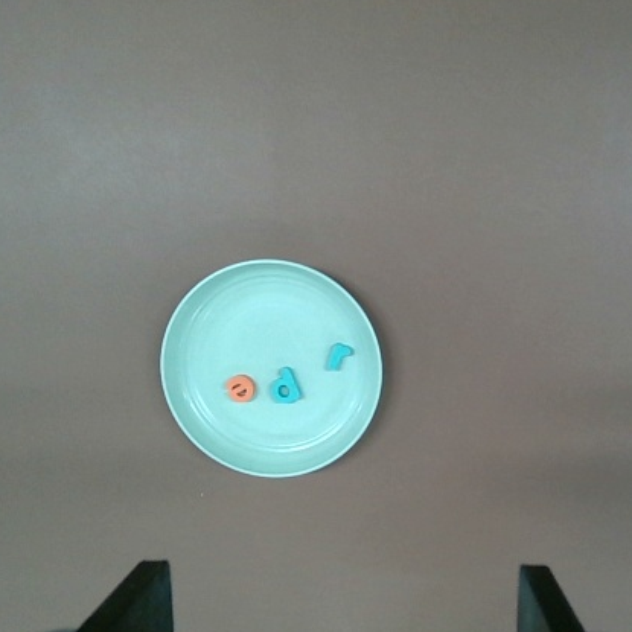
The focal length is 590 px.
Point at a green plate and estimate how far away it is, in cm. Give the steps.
Position in the image: (271, 445)
Opposite edges: (160, 368), (383, 368)
Size in the image = 383 - 160 = 223 px
Real size ≈ 20.0 cm
Distance = focal length · real size / size in the image = 590 · 20.0 / 223 = 52.9 cm
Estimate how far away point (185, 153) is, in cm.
51.6
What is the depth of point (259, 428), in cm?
55.6
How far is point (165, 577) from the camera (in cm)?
14.7
